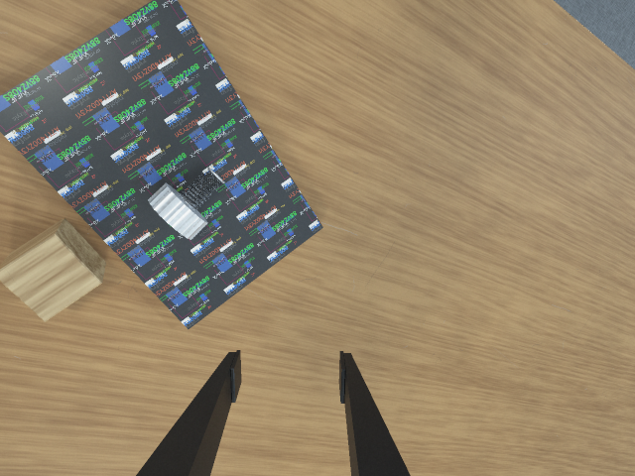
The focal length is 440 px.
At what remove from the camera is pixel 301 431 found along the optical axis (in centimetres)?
53.0

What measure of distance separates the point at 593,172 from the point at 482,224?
18.6 cm

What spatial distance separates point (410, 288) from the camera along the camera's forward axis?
0.529 metres

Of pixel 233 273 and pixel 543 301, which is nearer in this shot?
pixel 233 273

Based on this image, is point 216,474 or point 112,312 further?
point 216,474

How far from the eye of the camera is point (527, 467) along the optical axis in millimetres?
727

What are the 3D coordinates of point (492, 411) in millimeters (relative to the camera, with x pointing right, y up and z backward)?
(260, -258, -652)

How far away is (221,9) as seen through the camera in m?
0.369

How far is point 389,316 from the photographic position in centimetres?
53.0

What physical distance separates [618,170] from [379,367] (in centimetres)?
42.6

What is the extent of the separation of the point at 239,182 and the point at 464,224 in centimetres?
28.2

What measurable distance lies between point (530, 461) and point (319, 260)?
55.3cm

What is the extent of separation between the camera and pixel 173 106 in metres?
0.368

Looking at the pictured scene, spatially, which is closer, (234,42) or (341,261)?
(234,42)

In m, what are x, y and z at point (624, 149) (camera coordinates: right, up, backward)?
(0.417, 0.121, -0.596)

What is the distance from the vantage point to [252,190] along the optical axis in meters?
0.414

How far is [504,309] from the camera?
1.967 ft
